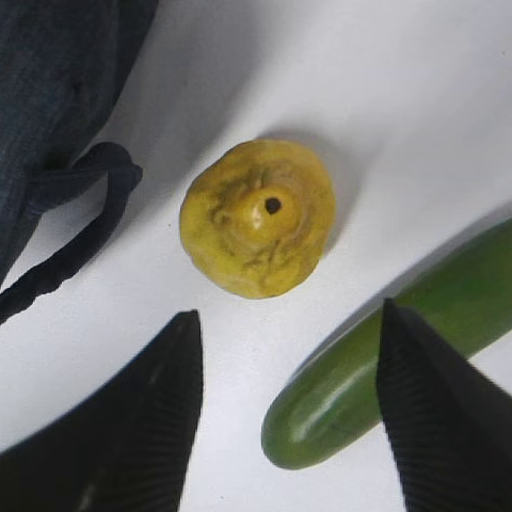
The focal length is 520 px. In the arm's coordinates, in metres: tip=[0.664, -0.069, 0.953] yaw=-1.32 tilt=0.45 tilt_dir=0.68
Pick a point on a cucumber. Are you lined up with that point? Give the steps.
Cucumber: at (332, 415)
Going straight down, the gripper lands at: (344, 278)
Gap right in the image ≈ -0.003 m
Gap up in the image ≈ -0.060 m
Image right, in the arm's axes = (cos(yaw), sin(yaw)) = (cos(-1.32), sin(-1.32)) = (0.248, -0.969)
Image up, in the arm's axes = (-sin(yaw), cos(yaw)) = (0.969, 0.248)
Move = gap right × image right + gap up × image up = -0.003 × (0.248, -0.969) + (-0.060) × (0.969, 0.248) = (-0.059, -0.012) m
New position = tip + move = (0.664, -0.069) + (-0.059, -0.012) = (0.605, -0.081) m
Distance to move = √((-0.059)² + (-0.012)²) = 0.060 m
Lined up (within 0.02 m)? 0.060 ≥ 0.02, so no
